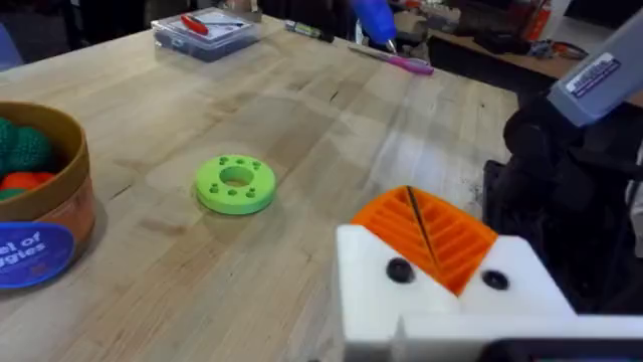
Query: Can you see whether pixel 193,107 or pixel 200,68 is farther from the camera?
Result: pixel 200,68
Query: Can you see whether pixel 554,33 or pixel 454,115 is farther from the camera?
Result: pixel 554,33
Query: Can you see whether pixel 123,205 or pixel 175,21 is farther from the camera?
Result: pixel 175,21
